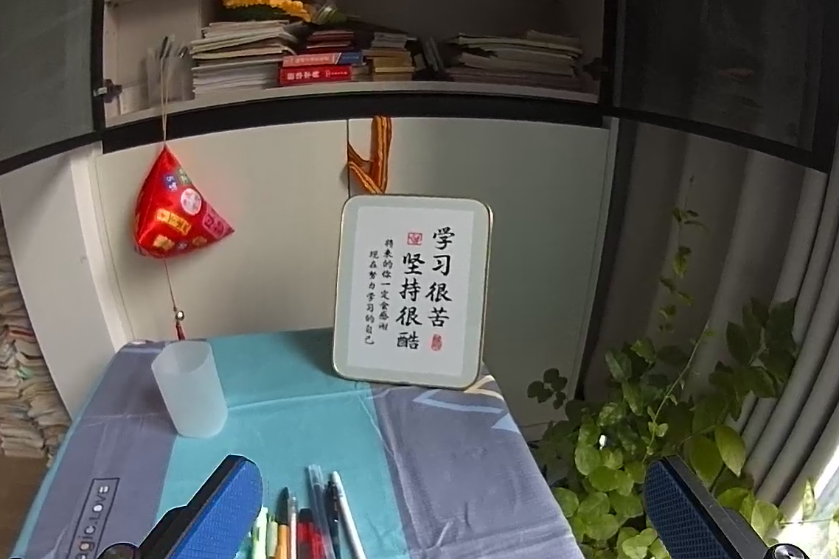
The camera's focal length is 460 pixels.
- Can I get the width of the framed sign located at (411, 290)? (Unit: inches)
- Approx. 7.6 in.
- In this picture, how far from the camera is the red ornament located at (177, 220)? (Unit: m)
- Approx. 0.646 m.
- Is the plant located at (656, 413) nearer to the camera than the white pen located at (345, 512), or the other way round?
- The white pen.
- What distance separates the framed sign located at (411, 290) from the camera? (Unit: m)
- Approx. 0.574 m.
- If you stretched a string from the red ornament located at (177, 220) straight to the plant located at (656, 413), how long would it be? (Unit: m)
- Approx. 0.827 m.
